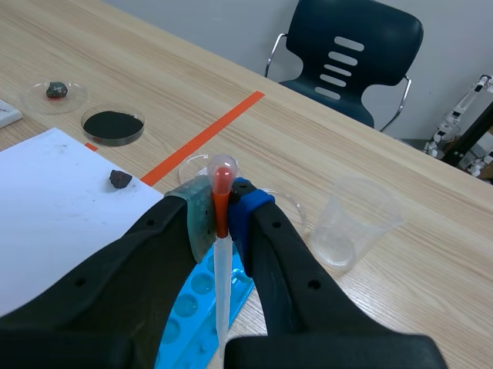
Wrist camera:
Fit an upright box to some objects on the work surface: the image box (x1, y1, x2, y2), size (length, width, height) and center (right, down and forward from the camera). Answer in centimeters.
1. clear petri dish: [309, 227, 357, 271], [5.8, 1.7, 5.8], [9.9, 7.6, 35.2] cm
2. clear plastic cup: [310, 177, 404, 271], [7.6, 7.2, 9.3], [12.2, 5.0, 35.8] cm

